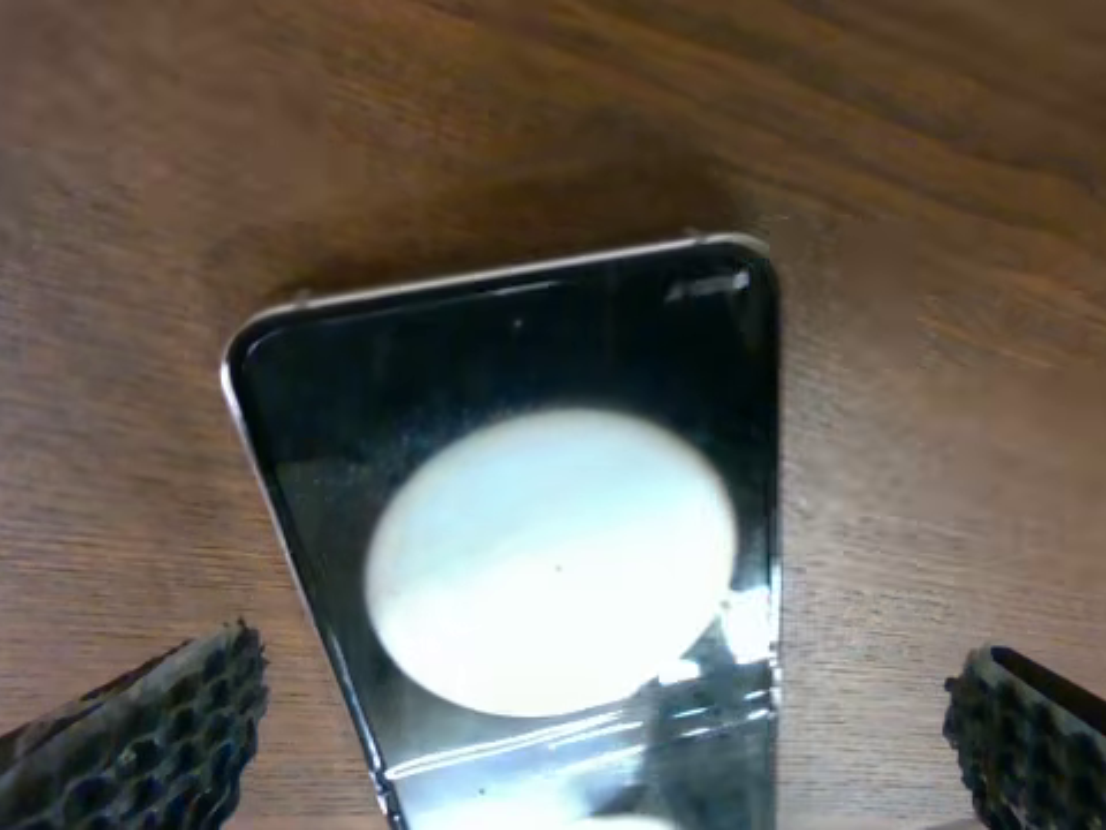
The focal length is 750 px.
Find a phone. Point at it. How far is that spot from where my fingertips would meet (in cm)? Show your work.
Where the fingertips would meet: at (615, 681), depth ~ 9.5 cm
Phone: at (508, 418), depth ~ 9.8 cm
Ahead = object depth - fingertip depth = 9.8 - 9.5 = 0.3 cm
Right of the fingertips ~ -1.4 cm
Down from the fingertips ~ -3.3 cm
Distance = sqrt(ahead**2 + right**2 + down**2) = sqrt(0.3**2 + (-1.4)**2 + (-3.3)**2) = 3.6 cm
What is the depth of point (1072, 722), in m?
0.08
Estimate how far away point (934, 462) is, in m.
0.14
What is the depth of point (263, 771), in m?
0.13
